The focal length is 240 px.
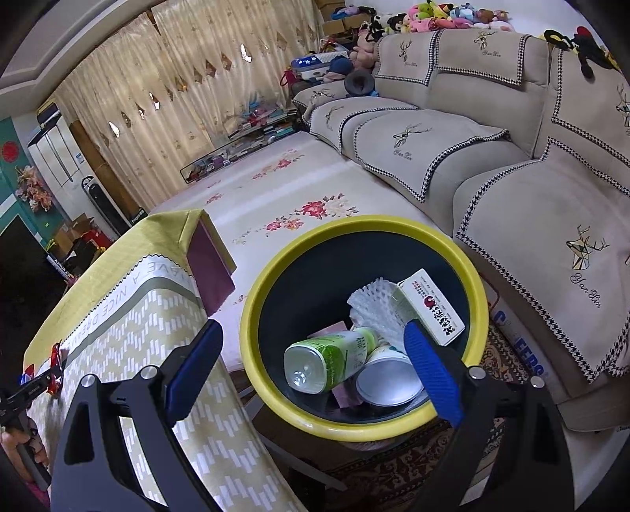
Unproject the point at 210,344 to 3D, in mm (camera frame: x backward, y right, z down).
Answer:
(-97, -46, 38)

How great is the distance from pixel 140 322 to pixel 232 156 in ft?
7.49

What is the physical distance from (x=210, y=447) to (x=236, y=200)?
1.57 m

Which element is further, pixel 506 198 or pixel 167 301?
pixel 506 198

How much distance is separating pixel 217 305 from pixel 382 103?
1531mm

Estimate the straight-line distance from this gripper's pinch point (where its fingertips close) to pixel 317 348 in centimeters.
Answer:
9.4

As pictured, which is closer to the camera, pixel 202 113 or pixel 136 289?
pixel 136 289

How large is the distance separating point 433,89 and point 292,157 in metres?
1.13

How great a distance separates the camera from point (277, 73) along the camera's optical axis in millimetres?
2057

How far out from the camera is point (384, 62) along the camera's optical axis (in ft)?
4.37

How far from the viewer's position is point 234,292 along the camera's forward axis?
3.103ft

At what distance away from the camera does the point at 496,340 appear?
66.5 cm

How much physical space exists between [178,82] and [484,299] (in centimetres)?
297.5

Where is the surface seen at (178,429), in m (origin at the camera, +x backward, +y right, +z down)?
(-0.126, -0.100, 0.128)

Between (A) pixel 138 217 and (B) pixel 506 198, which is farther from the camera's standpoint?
(A) pixel 138 217

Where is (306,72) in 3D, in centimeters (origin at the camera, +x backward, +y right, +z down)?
(-164.8, -5.8, -161.9)

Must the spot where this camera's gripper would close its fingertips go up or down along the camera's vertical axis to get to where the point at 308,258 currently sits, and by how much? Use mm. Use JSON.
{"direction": "up", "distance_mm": 36}

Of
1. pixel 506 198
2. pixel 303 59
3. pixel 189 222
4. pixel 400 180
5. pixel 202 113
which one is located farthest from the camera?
pixel 202 113

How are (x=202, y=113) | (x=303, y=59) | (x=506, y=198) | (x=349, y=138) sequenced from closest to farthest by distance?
(x=506, y=198) < (x=349, y=138) < (x=303, y=59) < (x=202, y=113)

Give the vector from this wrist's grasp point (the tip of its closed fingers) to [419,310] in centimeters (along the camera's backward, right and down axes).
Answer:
(-6.9, 9.4, 1.0)

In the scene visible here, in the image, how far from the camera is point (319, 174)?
55.72 inches

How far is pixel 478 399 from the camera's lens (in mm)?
53

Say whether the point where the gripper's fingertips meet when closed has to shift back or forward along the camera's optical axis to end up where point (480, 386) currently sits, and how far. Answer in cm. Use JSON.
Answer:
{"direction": "back", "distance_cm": 7.1}

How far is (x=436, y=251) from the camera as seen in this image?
0.767 ft

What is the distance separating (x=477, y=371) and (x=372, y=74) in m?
2.20

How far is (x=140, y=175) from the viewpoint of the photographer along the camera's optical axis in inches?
86.57

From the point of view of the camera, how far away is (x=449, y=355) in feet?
0.26
